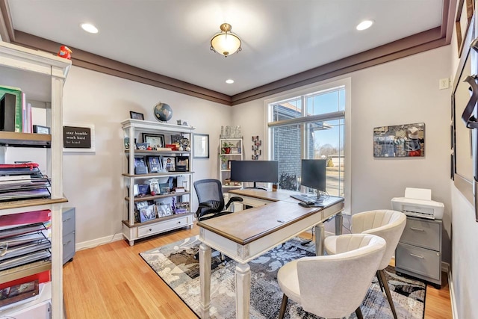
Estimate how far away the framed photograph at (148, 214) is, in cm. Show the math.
Edges: (147, 205), (147, 221)
Actual size ~ 26.1 cm
Size in pixels = 221 - 205 = 16 px
Focal length ~ 200 px
Depth = focal length * actual size / size in pixels = 200 * 26.1 / 16 = 326.2 cm
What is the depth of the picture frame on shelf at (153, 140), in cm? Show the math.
Edges: (142, 140), (165, 142)
Actual size ~ 40.0 cm
Size in pixels = sqrt((165 - 142)**2 + (142 - 140)**2) = 23 px
Depth = focal length * actual size / size in pixels = 200 * 40.0 / 23 = 347.8 cm
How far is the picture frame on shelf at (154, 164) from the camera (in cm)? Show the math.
Edges: (154, 156), (154, 172)
Actual size ~ 27.5 cm
Size in pixels = 172 - 156 = 16 px
Depth = focal length * actual size / size in pixels = 200 * 27.5 / 16 = 343.8 cm
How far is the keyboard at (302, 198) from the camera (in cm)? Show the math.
Edges: (290, 196), (312, 197)
Actual size ~ 28.3 cm
Size in pixels = sqrt((312 - 290)**2 + (197 - 196)**2) = 22 px
Depth = focal length * actual size / size in pixels = 200 * 28.3 / 22 = 257.3 cm
